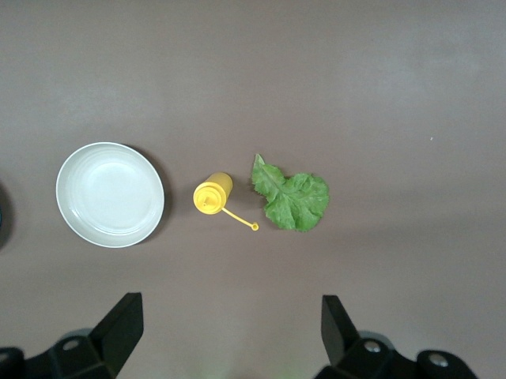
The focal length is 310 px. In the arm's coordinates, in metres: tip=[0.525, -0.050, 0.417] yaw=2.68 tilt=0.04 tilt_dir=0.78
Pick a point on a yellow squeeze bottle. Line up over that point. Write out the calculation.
Yellow squeeze bottle: at (211, 193)
Going straight down, the gripper lands at: (250, 187)
Gap right in the picture ≈ -0.050 m
Gap up in the picture ≈ 0.014 m
Picture right, in the arm's axes = (cos(yaw), sin(yaw)) = (cos(2.68), sin(2.68)) = (-0.895, 0.445)
Picture up, in the arm's axes = (-sin(yaw), cos(yaw)) = (-0.445, -0.895)
Move = gap right × picture right + gap up × picture up = -0.050 × (-0.895, 0.445) + 0.014 × (-0.445, -0.895) = (0.039, -0.035) m
Goal = tip + move = (0.525, -0.050) + (0.039, -0.035) = (0.564, -0.085) m
Distance to move = √(0.039² + (-0.035)²) = 0.052 m
Lined up to begin with (within 0.02 m)? 0.052 ≥ 0.02, so no
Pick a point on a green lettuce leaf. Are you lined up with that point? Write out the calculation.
Green lettuce leaf: at (297, 199)
Going straight down, the gripper lands at: (250, 187)
Gap right in the picture ≈ 0.088 m
Gap up in the picture ≈ -0.020 m
Picture right, in the arm's axes = (cos(yaw), sin(yaw)) = (cos(2.68), sin(2.68)) = (-0.895, 0.445)
Picture up, in the arm's axes = (-sin(yaw), cos(yaw)) = (-0.445, -0.895)
Move = gap right × picture right + gap up × picture up = 0.088 × (-0.895, 0.445) + (-0.020) × (-0.445, -0.895) = (-0.070, 0.057) m
Goal = tip + move = (0.525, -0.050) + (-0.070, 0.057) = (0.455, 0.007) m
Distance to move = √((-0.070)² + 0.057²) = 0.090 m
Lined up (within 0.02 m)? 0.090 ≥ 0.02, so no
